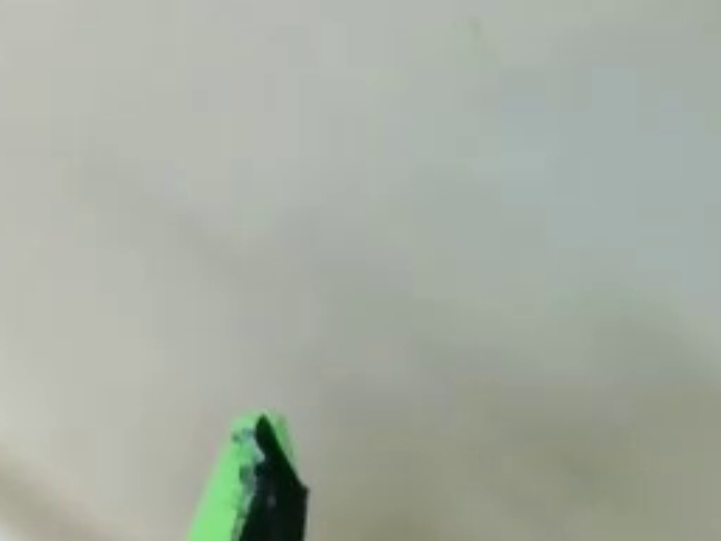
Going straight from the surface at (35, 412) to the surface at (266, 100) covers 10cm.
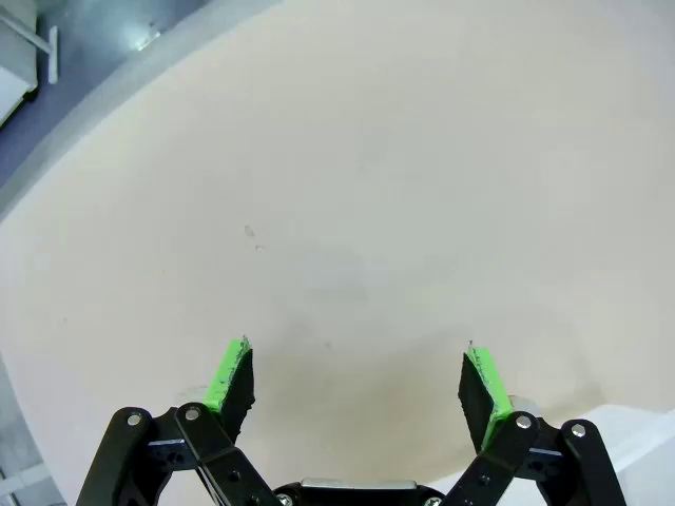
Going straight from the surface at (537, 281) to the surface at (155, 22) covers 163cm.
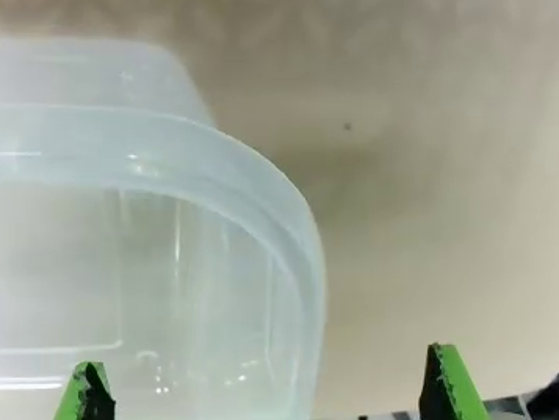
Going straight from the surface at (321, 149) to the surface at (478, 32) covers 7cm.
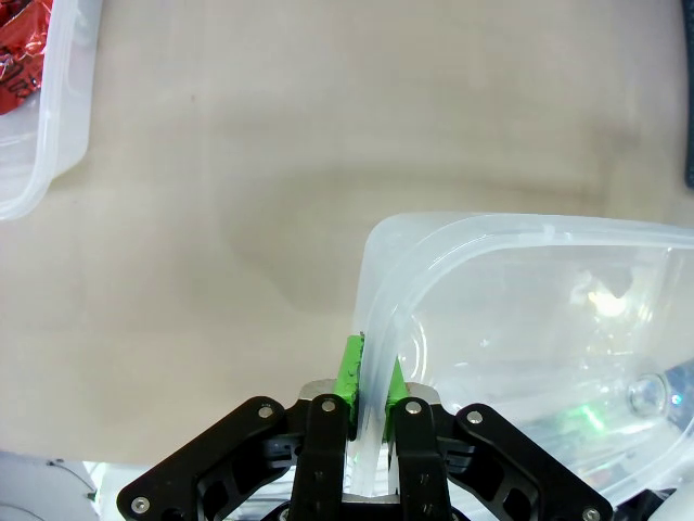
Going straight from the surface at (412, 112) to the surface at (630, 78) covers 27cm.
